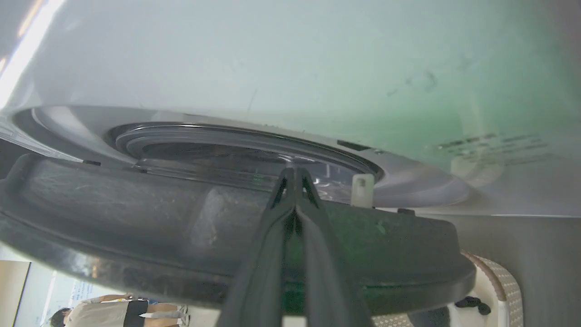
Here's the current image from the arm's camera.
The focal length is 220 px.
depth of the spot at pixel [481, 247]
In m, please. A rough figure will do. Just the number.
0.38
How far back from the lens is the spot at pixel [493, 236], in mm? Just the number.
374
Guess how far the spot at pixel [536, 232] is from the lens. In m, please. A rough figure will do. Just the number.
0.37
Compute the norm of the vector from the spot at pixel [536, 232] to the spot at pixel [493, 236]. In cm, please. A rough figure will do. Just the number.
8
